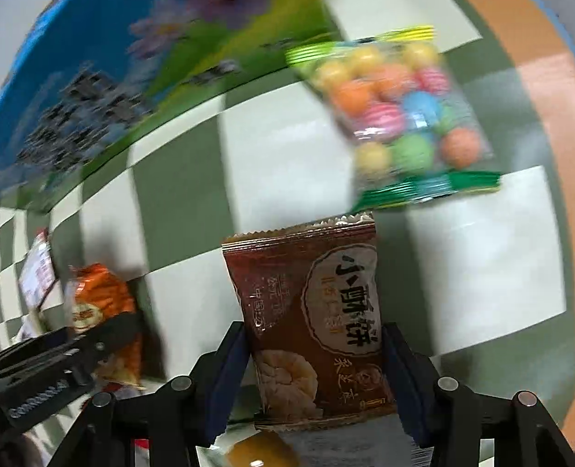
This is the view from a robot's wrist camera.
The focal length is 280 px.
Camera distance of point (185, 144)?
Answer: about 154 mm
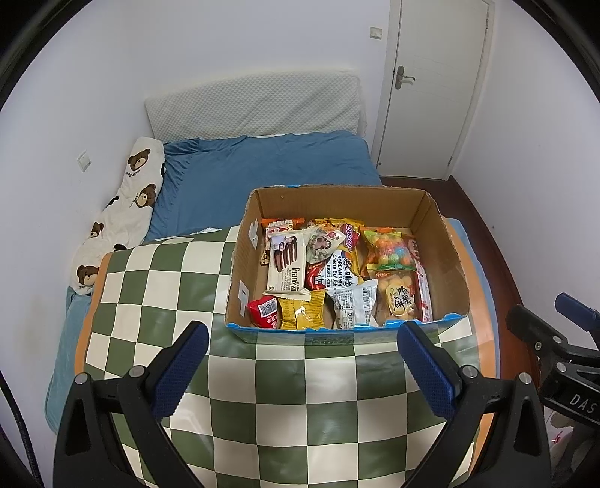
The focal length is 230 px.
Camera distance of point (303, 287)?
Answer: about 333 mm
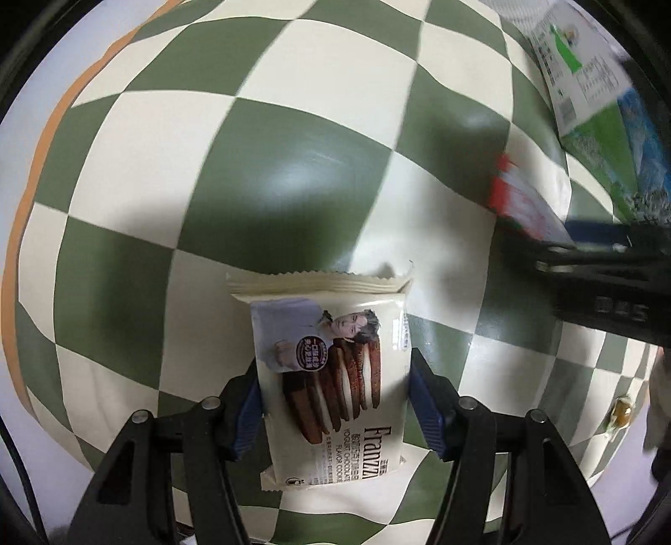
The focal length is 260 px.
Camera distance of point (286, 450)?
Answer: about 90 mm
